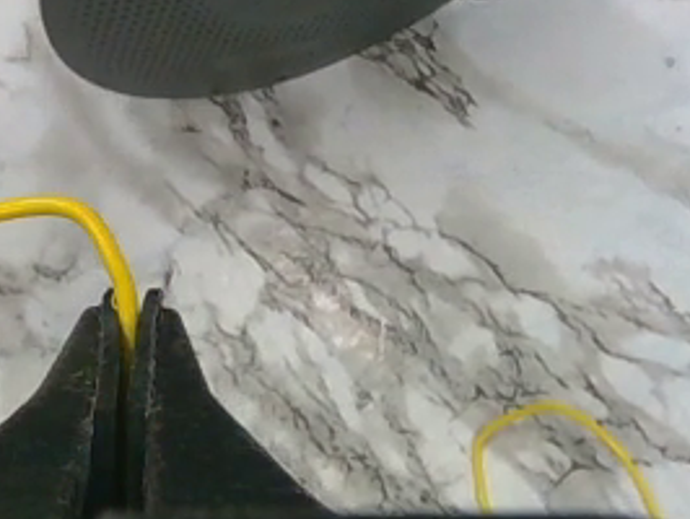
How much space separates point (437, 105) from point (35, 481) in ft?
1.169

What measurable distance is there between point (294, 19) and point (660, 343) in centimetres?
18.0

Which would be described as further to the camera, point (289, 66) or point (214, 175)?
point (214, 175)

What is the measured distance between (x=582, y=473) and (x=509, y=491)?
27 mm

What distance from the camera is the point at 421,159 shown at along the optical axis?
0.419 meters

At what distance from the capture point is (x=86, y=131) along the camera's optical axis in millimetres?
429

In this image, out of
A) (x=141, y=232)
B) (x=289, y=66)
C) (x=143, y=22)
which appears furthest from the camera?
(x=141, y=232)

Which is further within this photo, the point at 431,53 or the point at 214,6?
the point at 431,53

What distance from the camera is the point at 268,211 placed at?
41.7cm

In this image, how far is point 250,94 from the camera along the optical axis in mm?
429

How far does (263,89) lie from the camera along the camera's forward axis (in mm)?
429

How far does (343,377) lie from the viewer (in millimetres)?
401

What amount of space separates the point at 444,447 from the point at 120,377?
0.292 m

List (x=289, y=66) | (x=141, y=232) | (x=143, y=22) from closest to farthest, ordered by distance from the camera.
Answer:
(x=143, y=22)
(x=289, y=66)
(x=141, y=232)

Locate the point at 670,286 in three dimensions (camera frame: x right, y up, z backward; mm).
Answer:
(119, -9, -404)

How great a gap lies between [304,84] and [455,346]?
0.407 feet

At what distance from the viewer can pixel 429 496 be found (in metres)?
0.390

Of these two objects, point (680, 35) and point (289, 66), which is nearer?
point (289, 66)

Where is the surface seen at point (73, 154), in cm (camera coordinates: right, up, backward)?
(-11.7, 4.5, -42.7)

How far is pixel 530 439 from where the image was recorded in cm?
39.3

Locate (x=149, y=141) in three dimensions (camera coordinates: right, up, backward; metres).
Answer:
(-0.084, 0.050, -0.427)

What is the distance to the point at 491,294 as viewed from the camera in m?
0.406

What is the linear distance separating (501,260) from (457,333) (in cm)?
3.3
